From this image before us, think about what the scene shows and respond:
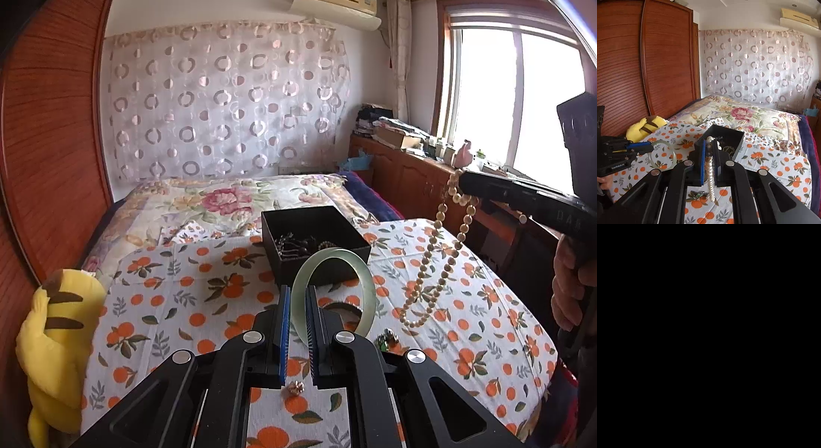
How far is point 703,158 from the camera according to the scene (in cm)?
8.8

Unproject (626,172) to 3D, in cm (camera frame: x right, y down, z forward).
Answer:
(-28.9, 20.7, 23.9)

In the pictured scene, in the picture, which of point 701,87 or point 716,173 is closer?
point 716,173

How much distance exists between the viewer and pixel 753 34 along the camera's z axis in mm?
1467

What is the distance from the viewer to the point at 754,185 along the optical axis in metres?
0.062

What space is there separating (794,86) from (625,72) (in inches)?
95.01

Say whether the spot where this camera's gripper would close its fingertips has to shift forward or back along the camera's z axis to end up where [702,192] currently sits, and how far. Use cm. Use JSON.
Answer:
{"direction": "forward", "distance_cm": 8.8}

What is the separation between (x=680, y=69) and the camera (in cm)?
115.3

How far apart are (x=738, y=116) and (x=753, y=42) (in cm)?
150.7

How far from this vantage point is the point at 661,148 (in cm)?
36.8

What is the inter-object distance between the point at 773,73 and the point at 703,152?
2.075m

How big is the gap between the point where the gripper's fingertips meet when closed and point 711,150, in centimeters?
1.6

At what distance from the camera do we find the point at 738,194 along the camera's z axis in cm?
4.7

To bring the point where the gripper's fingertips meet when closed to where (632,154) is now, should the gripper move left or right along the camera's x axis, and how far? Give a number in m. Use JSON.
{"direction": "left", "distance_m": 0.143}

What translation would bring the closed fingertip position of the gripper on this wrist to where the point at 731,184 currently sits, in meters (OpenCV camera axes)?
(0.016, 0.012, -0.064)

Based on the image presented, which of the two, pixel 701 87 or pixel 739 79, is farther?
pixel 701 87

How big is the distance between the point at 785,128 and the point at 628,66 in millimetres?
1559

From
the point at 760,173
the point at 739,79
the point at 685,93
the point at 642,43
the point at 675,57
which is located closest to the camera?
the point at 760,173

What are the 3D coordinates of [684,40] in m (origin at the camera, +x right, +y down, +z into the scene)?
(-0.301, -0.892, 1.072)

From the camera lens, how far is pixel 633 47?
2.017 ft

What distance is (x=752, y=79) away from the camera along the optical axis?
6.156 ft

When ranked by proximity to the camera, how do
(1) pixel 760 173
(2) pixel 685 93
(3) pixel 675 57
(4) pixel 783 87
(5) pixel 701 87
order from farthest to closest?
(5) pixel 701 87
(4) pixel 783 87
(2) pixel 685 93
(3) pixel 675 57
(1) pixel 760 173

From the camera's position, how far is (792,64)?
133.2cm

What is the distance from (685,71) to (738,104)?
0.829 meters

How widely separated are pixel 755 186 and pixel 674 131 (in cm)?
45.2

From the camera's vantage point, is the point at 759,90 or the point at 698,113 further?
the point at 759,90

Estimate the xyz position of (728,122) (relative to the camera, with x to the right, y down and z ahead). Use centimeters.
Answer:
(19.6, 9.9, 103.9)
